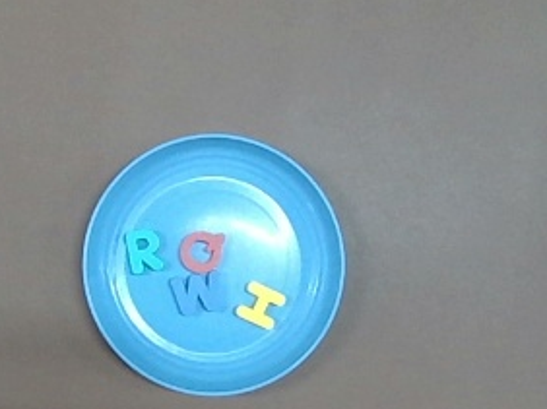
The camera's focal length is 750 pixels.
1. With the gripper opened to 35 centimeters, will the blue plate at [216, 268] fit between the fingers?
yes
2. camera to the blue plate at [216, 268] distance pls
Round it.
58 centimeters
